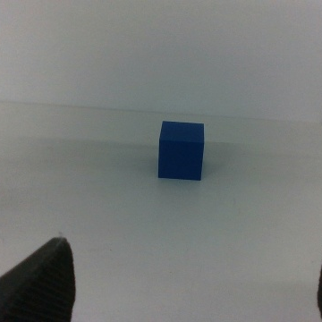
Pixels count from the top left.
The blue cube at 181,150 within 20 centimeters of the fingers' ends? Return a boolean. False
